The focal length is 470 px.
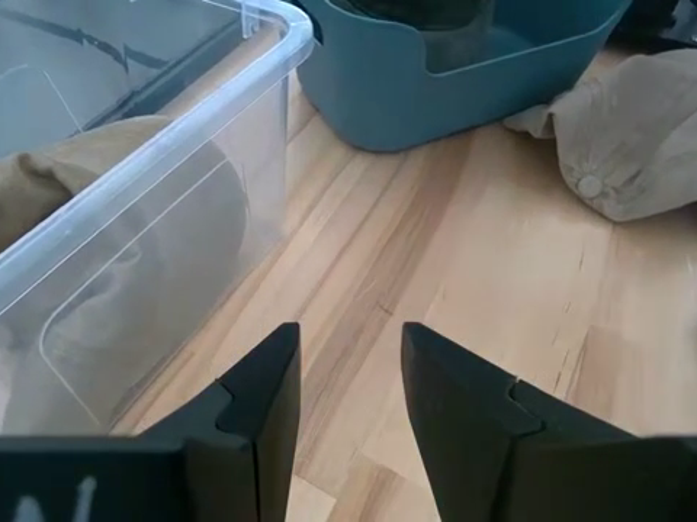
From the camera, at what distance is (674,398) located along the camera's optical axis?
27.6 centimetres

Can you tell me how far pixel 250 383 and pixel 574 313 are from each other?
0.282 metres

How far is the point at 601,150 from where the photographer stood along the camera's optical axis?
1.222 ft

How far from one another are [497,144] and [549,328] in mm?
177

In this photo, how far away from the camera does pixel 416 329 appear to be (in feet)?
0.326

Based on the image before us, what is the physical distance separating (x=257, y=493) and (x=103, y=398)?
20.7 cm

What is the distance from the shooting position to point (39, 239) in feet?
0.444

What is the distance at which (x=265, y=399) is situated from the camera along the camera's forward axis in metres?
0.068

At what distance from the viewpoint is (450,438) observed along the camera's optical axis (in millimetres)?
78

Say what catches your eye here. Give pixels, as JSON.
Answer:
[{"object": "clear bin", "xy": [134, 260]}]

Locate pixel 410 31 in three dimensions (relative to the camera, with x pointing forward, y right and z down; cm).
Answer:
(29.6, 3.8, -14.3)

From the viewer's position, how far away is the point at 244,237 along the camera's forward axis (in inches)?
11.14

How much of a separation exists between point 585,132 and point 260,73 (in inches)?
10.69

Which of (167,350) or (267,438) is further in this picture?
(167,350)

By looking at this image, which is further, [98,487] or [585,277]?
[585,277]

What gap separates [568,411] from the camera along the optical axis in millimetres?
67

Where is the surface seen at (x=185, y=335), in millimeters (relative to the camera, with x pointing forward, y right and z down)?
(276, -99, 45)

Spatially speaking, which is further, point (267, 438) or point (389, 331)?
point (389, 331)
